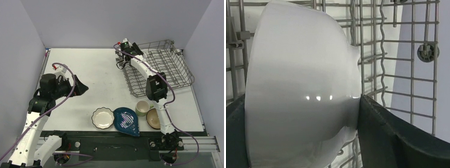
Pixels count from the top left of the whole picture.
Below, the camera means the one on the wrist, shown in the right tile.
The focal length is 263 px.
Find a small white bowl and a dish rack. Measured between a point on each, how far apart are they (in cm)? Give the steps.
Small white bowl: pixel (298, 81), depth ~ 11.4 cm
Dish rack: pixel (232, 33), depth ~ 23.4 cm
Gap in the image plane ~ 7.3 cm
Depth gap = 23.4 - 11.4 = 12.0 cm
Straight-line distance = sqrt(gap in the image plane**2 + depth gap**2) = sqrt(7.3**2 + 12.0**2) = 14.0 cm
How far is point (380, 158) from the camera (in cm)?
9.0
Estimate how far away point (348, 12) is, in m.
0.37
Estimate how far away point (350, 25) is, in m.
0.37
